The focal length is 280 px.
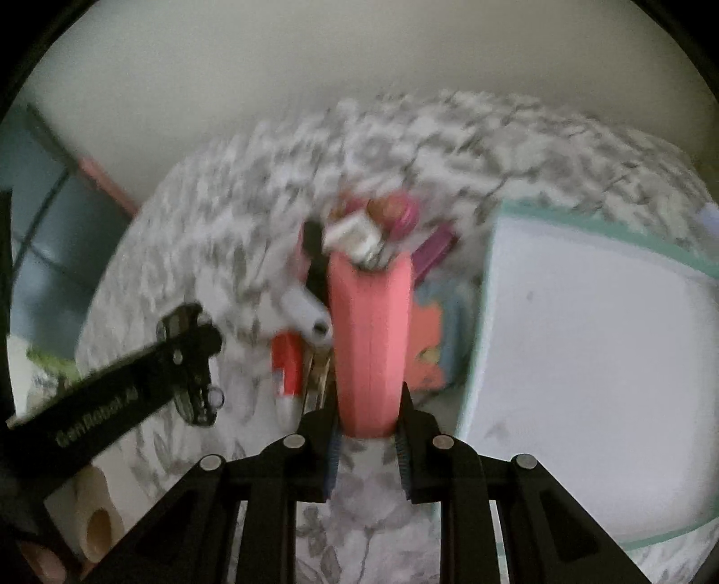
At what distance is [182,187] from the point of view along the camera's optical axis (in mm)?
471

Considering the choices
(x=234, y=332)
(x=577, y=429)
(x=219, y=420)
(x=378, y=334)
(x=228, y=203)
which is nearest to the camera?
(x=378, y=334)

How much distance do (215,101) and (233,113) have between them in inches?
2.59

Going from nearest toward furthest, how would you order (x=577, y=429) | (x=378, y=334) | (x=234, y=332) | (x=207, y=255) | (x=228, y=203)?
(x=378, y=334)
(x=577, y=429)
(x=234, y=332)
(x=207, y=255)
(x=228, y=203)

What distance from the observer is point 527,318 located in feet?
0.544

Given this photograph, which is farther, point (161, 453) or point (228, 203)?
point (228, 203)

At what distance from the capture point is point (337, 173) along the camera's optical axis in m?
0.289

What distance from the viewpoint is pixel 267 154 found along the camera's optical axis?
0.378 metres

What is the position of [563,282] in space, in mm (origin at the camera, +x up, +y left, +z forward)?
(25, -147, 165)

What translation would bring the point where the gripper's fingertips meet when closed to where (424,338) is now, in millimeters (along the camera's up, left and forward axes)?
(23, -36, 38)

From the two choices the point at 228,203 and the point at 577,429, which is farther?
the point at 228,203

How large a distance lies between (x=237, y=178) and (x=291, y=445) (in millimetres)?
440

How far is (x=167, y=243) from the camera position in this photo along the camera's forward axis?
1.233 ft

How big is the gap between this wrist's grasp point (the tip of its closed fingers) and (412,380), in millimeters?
41

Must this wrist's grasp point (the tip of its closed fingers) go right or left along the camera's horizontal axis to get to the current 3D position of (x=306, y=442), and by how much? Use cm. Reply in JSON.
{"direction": "left", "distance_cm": 1.9}

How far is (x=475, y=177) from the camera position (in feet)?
0.746

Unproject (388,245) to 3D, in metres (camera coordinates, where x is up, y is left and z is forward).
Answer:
(0.060, -0.020, 0.226)

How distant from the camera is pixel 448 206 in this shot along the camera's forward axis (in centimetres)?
22.5

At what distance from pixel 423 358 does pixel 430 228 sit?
11.7 cm

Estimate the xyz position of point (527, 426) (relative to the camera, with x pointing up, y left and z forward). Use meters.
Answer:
(-0.068, -0.101, 0.141)

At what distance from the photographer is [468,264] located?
0.651 ft

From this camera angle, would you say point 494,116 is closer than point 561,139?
No

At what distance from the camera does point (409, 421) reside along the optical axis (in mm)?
88

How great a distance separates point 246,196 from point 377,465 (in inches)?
14.14

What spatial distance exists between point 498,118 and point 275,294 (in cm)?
34.6

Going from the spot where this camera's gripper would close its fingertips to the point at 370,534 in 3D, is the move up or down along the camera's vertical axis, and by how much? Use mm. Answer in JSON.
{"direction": "down", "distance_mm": 108}

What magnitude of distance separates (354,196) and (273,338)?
0.134 m
